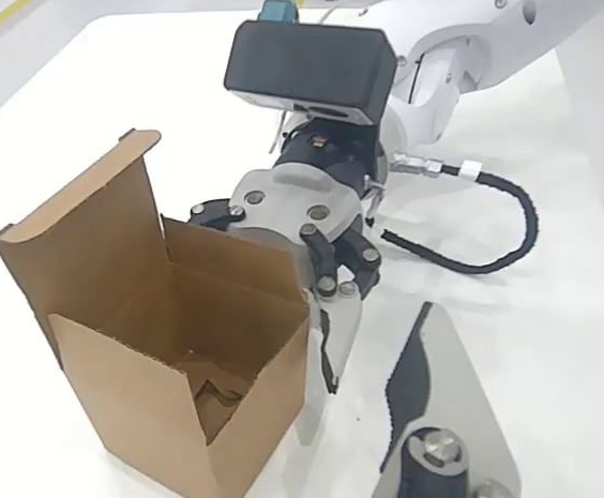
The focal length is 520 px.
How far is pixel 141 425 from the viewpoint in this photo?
8.89 inches

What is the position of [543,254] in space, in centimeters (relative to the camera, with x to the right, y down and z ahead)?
(15.8, 0.5, 38.9)

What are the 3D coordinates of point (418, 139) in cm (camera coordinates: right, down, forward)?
(7.1, -6.8, 35.5)

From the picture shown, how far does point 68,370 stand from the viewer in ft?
0.733

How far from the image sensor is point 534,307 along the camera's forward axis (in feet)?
1.170

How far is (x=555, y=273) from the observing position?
37.7 centimetres

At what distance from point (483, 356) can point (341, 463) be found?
110mm

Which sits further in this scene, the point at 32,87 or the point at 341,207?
the point at 32,87

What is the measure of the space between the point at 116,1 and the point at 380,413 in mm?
2781

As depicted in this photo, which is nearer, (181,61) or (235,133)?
(235,133)

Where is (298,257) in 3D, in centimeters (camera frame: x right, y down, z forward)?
(-0.2, 0.4, 27.3)

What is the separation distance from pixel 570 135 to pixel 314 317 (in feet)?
1.110

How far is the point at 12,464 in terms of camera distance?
0.851 feet

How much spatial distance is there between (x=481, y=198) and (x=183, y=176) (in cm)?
23.7

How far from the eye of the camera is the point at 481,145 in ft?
1.575

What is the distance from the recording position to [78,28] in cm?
231.9

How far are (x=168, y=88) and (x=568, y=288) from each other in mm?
421

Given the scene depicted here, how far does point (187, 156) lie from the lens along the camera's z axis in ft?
1.559

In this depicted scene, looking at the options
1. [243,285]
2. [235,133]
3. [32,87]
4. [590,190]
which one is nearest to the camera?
[243,285]

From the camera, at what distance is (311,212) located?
297mm

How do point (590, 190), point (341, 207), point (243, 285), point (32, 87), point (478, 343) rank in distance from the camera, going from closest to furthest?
point (243, 285) → point (341, 207) → point (478, 343) → point (590, 190) → point (32, 87)

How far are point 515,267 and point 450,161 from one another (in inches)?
4.73
